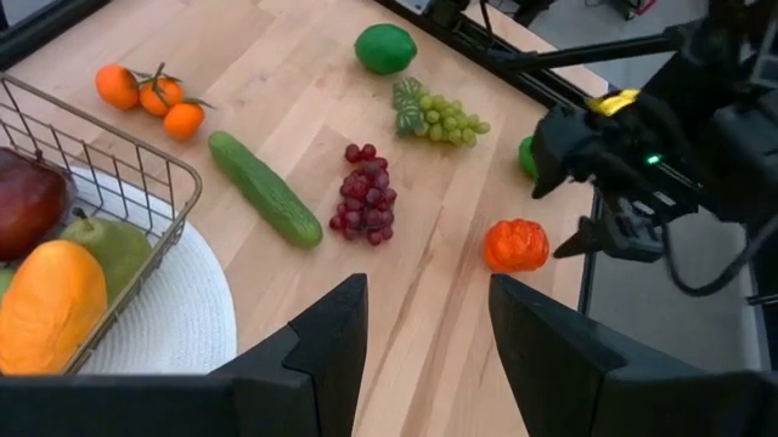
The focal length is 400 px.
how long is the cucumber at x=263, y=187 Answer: approximately 166 mm
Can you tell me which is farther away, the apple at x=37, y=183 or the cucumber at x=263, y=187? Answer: the cucumber
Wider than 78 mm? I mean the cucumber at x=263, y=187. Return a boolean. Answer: false
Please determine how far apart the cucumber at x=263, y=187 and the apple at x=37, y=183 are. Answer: approximately 182 mm
